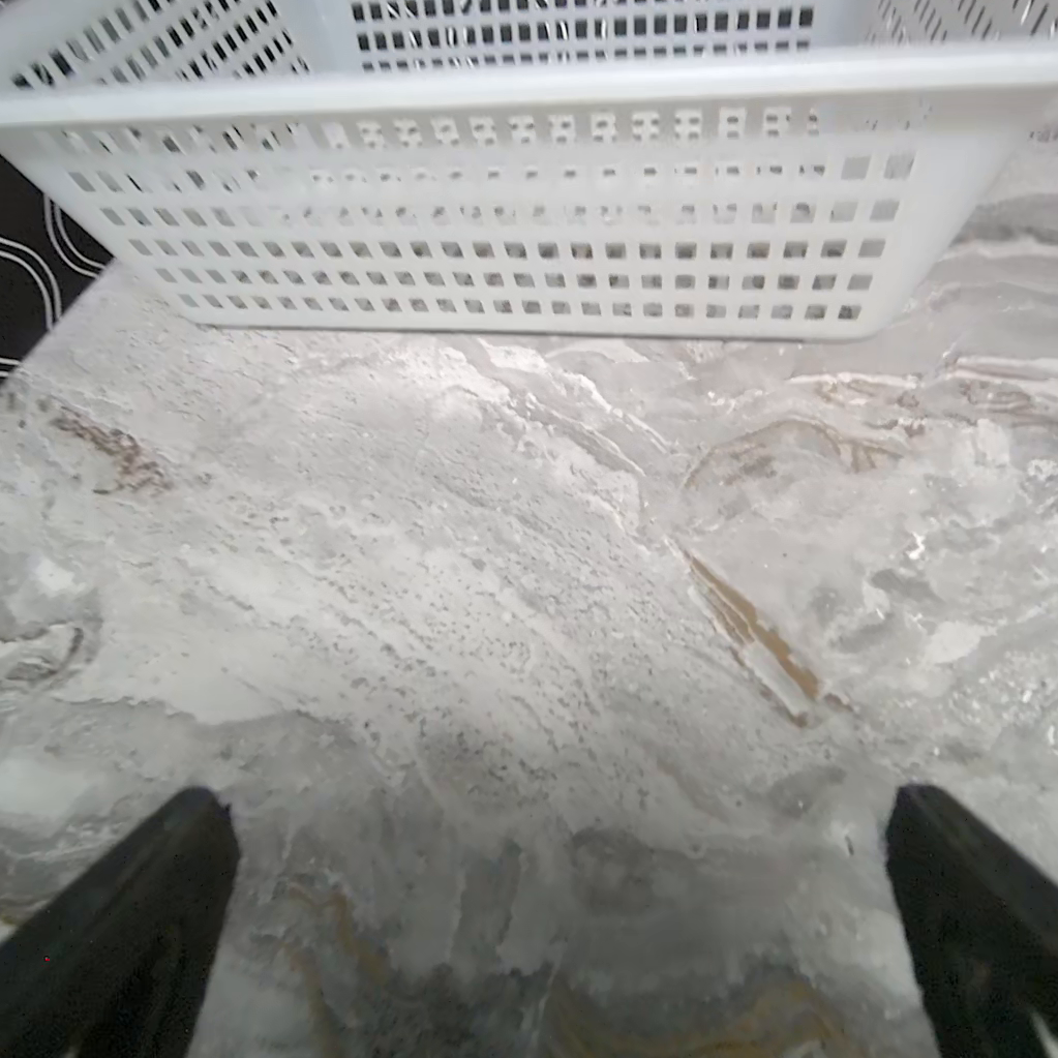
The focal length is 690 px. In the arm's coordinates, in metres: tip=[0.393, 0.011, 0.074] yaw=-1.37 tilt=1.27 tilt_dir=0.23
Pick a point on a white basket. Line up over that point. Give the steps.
White basket: pixel (500, 96)
Going straight down, the gripper lands at: (594, 949)
Error right in the image: about -0.011 m
Error up in the image: about 0.141 m
Image right, in the arm's axes = (cos(yaw), sin(yaw)) = (cos(-1.37), sin(-1.37)) = (0.199, -0.980)
Image up, in the arm's axes = (-sin(yaw), cos(yaw)) = (0.980, 0.199)
Move = error right * image right + error up * image up = -0.011 * (0.199, -0.980) + 0.141 * (0.980, 0.199) = (0.136, 0.039) m
New position = tip + move = (0.393, 0.011) + (0.136, 0.039) = (0.529, 0.050) m
Length of the move = sqrt(0.136^2 + 0.039^2) = 0.141 m
Lined up already (within 0.02 m)? 0.141 >= 0.02, so no
